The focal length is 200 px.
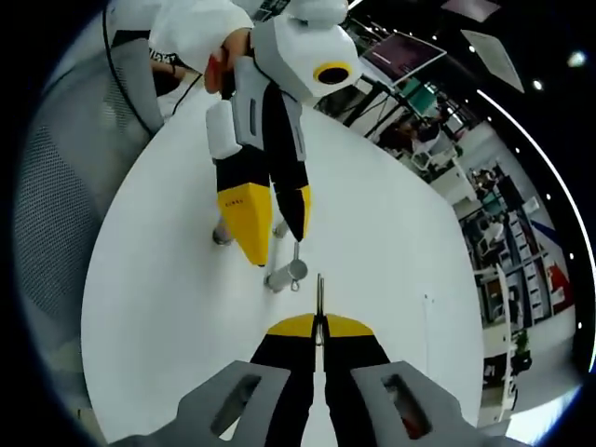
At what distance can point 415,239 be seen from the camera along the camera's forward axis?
1.487 feet

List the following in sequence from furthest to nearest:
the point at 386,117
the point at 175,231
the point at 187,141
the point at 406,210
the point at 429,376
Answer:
1. the point at 386,117
2. the point at 406,210
3. the point at 429,376
4. the point at 187,141
5. the point at 175,231

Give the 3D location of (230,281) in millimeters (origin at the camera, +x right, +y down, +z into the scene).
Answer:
(-87, 59, 197)

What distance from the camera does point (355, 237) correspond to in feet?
1.090

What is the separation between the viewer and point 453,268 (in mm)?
537

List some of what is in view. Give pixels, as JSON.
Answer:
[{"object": "thin cotter pin", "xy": [319, 296]}]

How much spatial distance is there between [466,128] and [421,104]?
398.1 cm

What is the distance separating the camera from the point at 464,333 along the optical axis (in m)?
0.428

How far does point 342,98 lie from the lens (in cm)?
186.9

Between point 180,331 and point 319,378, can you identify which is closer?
point 180,331

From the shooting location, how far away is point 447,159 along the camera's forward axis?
2.617 metres

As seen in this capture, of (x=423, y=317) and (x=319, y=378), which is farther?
(x=423, y=317)

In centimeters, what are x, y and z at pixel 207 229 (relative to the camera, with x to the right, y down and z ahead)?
(-12.1, 0.2, 20.8)

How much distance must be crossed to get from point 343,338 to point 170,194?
24.0 cm

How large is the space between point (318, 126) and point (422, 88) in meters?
1.570

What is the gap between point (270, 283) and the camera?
0.686ft

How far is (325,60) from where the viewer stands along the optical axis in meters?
0.094

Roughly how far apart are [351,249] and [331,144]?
10.20 inches
